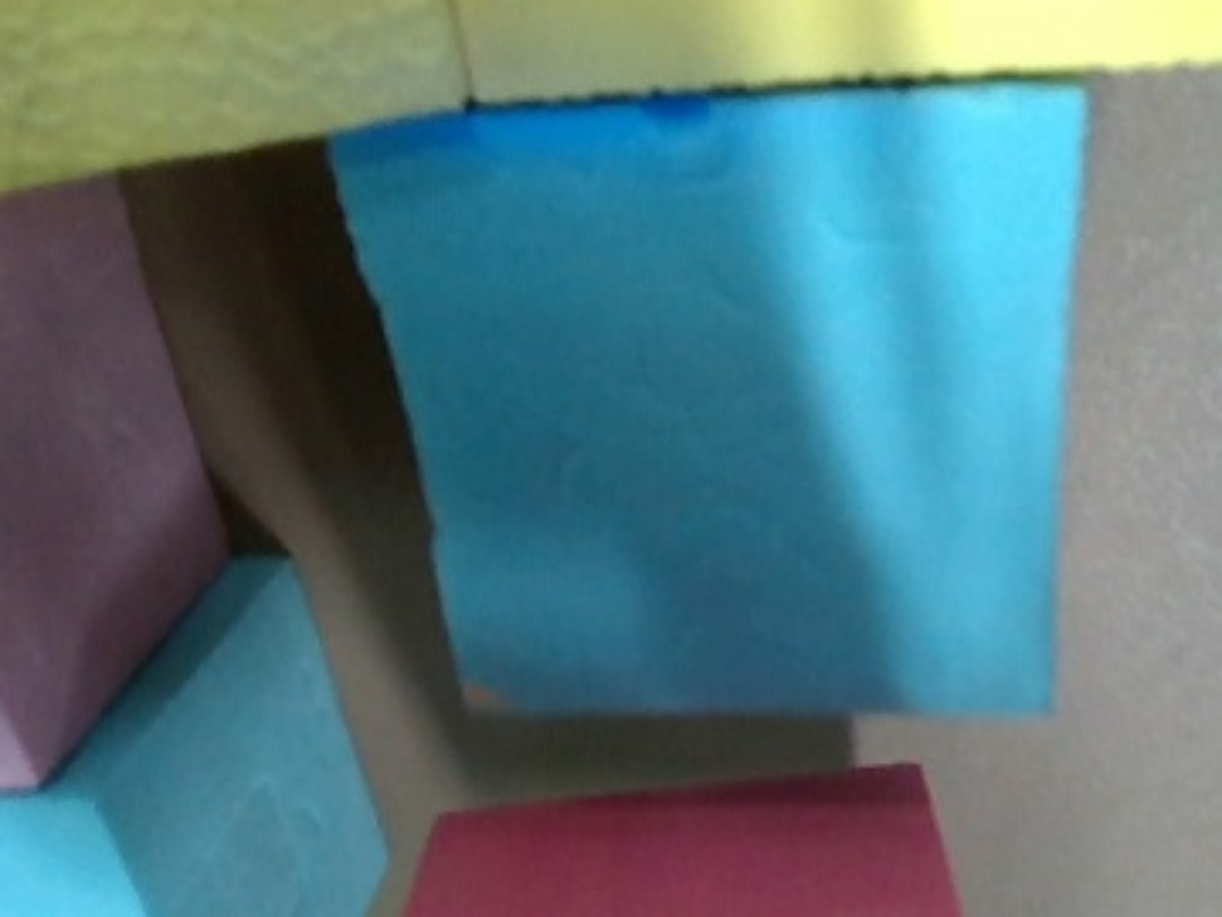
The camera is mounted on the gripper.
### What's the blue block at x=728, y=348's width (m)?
0.058 metres.

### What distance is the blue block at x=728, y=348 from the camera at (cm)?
11.2 centimetres.

